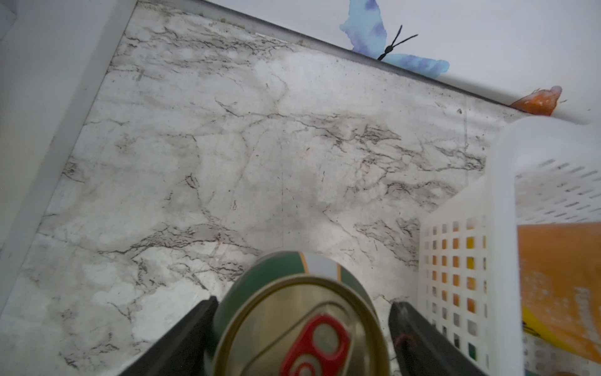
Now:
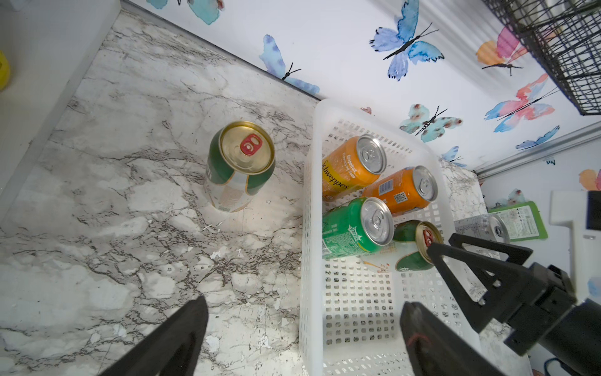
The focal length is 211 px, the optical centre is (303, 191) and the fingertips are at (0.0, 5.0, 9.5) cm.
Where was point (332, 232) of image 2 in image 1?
out of view
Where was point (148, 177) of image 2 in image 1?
[162, 279]
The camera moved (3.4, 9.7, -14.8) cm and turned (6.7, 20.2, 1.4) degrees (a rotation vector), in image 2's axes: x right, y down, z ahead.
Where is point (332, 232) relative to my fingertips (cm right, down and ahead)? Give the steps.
Same point in image 1: out of view, so can't triangulate
Estimated depth: about 26.0 cm
Right of the camera: about 3.6 cm
Down from the camera: about 4.7 cm
From the fingertips = (right, down, depth) - fingertips = (3.6, 4.7, 26.0) - (0.0, 5.0, 9.5) = (3.6, -0.3, 16.5) cm
Would the fingertips close on that exact spot? no
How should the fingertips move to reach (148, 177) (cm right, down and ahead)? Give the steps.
Same point in image 1: (162, 279)
Lens distortion: small
Without the rotation = (162, 279) rotated by (-6.7, -20.2, -1.4) degrees = (-4, 363)
Parallax in y = 363 - 177 = 186 px
Pixels from centre = 363 - 191 = 172 px
Depth = (focal length * move down - pixels from centre * move ahead) / parallax = (211 * 9.7 - 172 * (-14.8)) / 186 = (2046.7 - (-2545.6)) / 186 = 4592.3 / 186 = 24.7 cm
Right of the camera = (x - centre x) * depth / focal length = (148 - 303) * 24.7 / 211 = -18.1 cm
Down from the camera = (y - centre y) * depth / focal length = (177 - 191) * 24.7 / 211 = -1.6 cm
From the fingertips = (right, down, depth) - fingertips = (-18.1, -1.6, 24.7) - (0.0, 5.0, 9.5) = (-18.1, -6.6, 15.2) cm
Would the fingertips close on that exact spot? no
